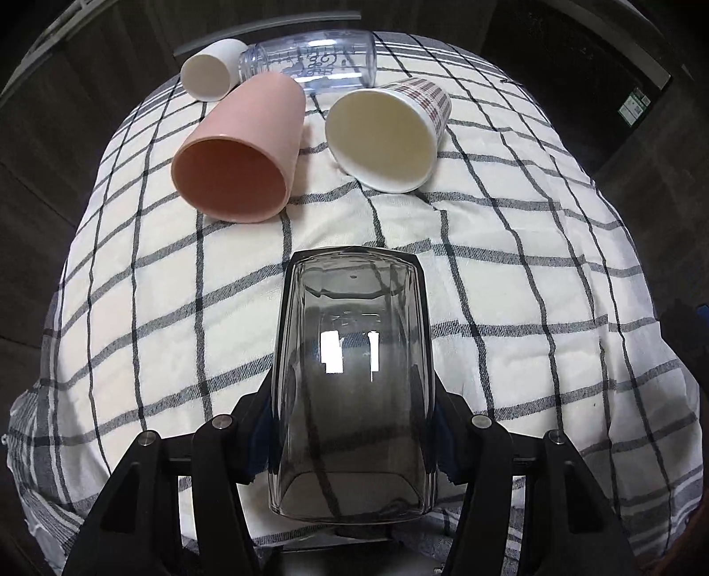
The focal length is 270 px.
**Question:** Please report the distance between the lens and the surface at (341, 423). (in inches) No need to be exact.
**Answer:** 3 in, roughly.

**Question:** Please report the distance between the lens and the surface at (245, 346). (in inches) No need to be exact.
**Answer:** 6 in, roughly.

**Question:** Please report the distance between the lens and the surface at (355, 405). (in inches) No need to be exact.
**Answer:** 3 in, roughly.

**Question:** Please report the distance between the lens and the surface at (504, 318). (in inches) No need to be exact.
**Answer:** 6 in, roughly.

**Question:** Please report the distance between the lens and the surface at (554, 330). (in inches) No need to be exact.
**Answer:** 6 in, roughly.

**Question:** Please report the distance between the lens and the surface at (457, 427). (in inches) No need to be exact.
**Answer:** 3 in, roughly.

